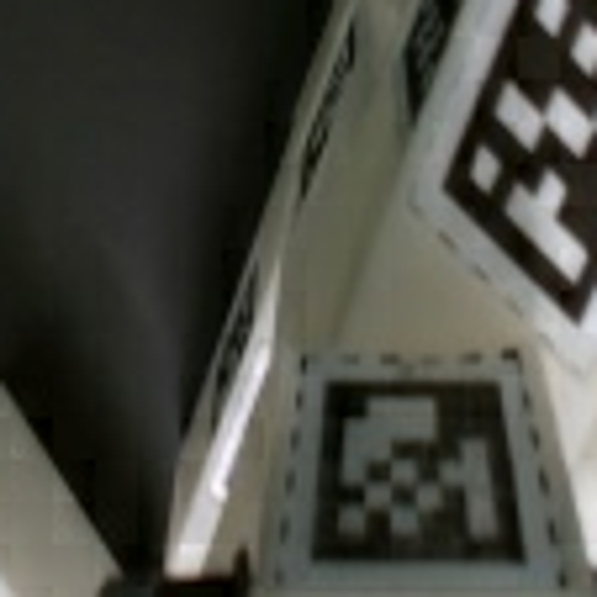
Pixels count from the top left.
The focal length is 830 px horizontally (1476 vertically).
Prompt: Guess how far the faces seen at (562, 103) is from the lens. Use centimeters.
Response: ~9.2 cm.

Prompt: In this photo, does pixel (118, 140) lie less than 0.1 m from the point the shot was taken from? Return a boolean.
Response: False

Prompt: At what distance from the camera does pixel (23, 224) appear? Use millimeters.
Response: ~213 mm.

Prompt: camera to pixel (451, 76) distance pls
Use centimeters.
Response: ~9.2 cm.

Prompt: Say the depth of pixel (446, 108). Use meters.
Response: ~0.093 m.

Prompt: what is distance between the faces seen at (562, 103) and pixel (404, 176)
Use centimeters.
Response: ~1.8 cm.

